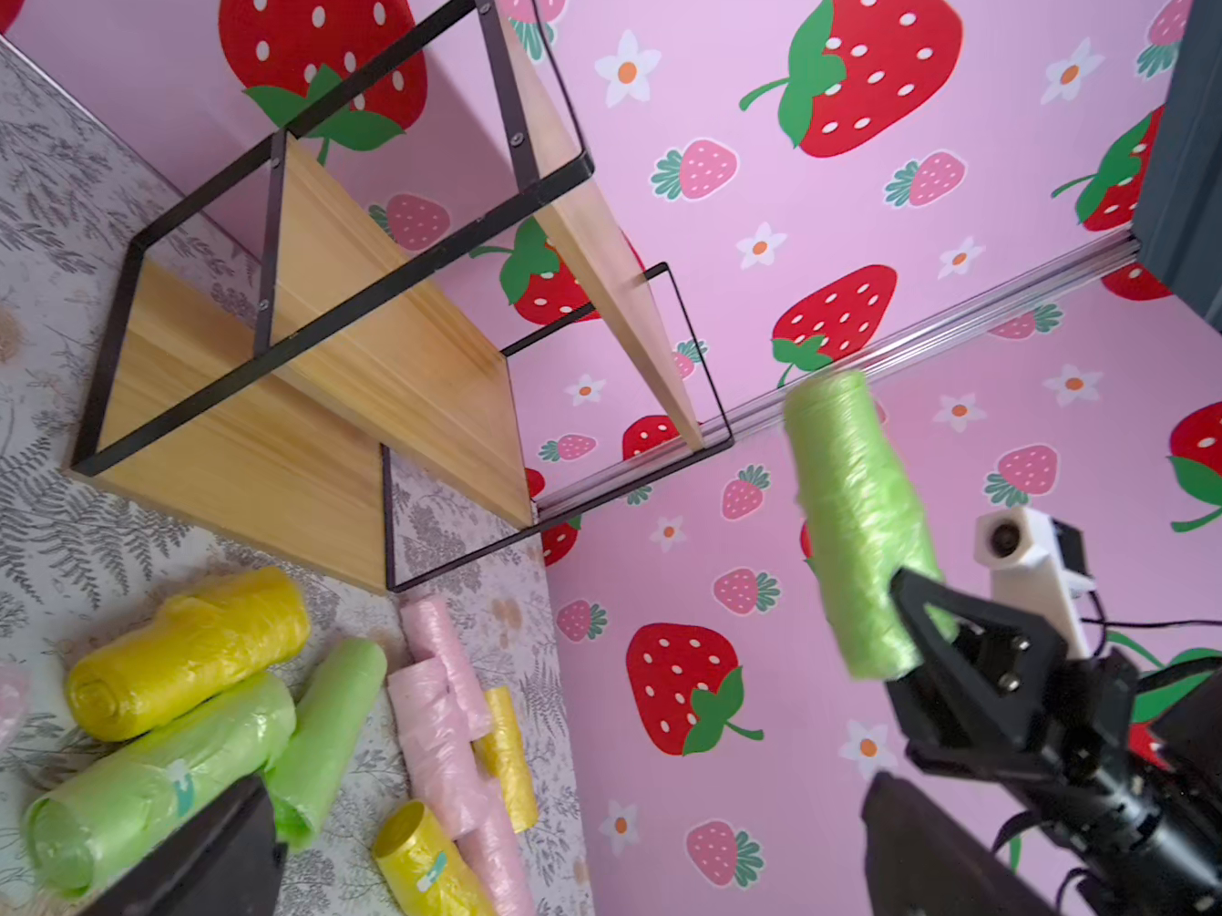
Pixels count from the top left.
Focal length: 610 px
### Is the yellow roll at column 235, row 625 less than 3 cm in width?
No.

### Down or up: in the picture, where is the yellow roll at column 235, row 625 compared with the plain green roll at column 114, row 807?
up

